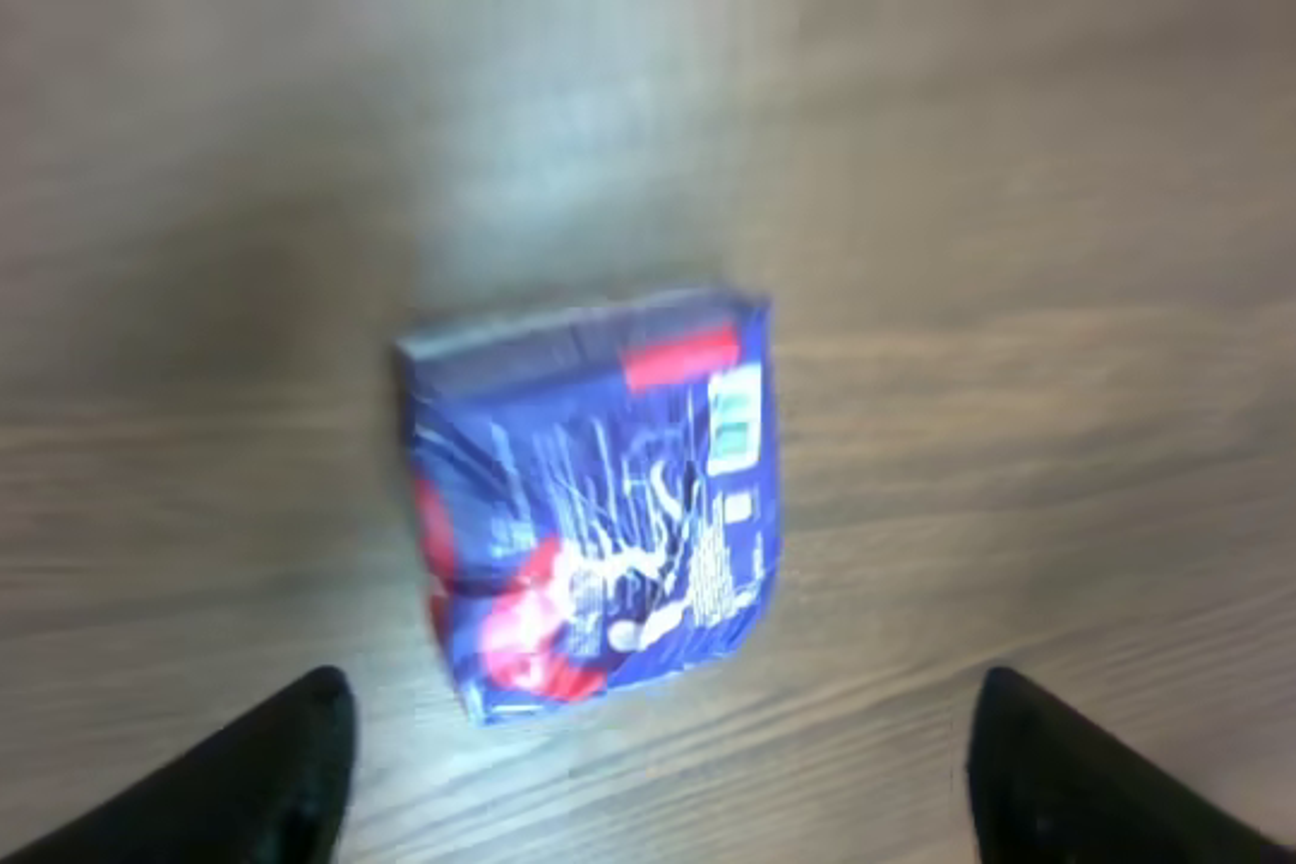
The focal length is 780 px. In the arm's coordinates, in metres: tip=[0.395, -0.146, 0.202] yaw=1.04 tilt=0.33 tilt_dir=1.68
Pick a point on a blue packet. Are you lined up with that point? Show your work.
Blue packet: pixel (589, 430)
Spot straight below the gripper: (512, 422)
Error right in the picture ≈ 0.023 m
Error up in the picture ≈ -0.004 m
Picture right, in the arm's axes = (cos(yaw), sin(yaw)) = (cos(1.04), sin(1.04)) = (0.506, 0.862)
Picture up, in the arm's axes = (-sin(yaw), cos(yaw)) = (-0.862, 0.506)
Move = error right × picture right + error up × picture up = 0.023 × (0.506, 0.862) + (-0.004) × (-0.862, 0.506) = (0.015, 0.018) m
New position = tip + move = (0.395, -0.146) + (0.015, 0.018) = (0.410, -0.128) m
Length of the move = √(0.015² + 0.018²) = 0.023 m
Lined up (within 0.02 m)? 0.023 ≥ 0.02, so no
